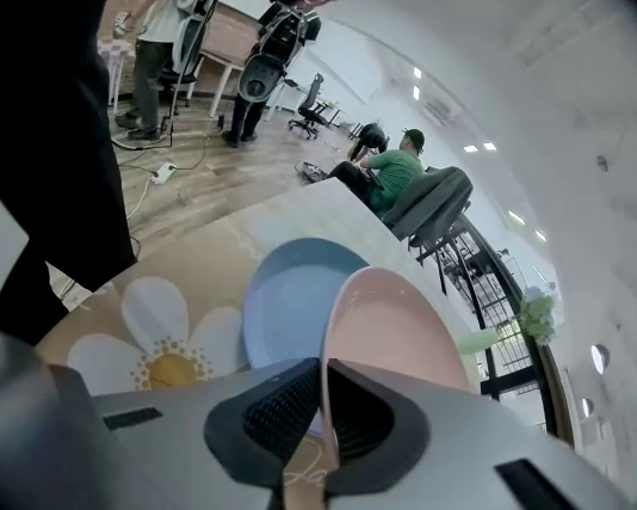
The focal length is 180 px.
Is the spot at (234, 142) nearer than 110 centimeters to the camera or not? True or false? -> False
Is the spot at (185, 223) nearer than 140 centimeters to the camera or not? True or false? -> True
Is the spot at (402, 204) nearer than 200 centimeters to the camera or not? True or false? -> True
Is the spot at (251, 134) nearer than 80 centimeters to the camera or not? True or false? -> False
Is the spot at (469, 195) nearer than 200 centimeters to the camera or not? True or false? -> True
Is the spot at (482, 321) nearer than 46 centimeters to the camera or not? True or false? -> False
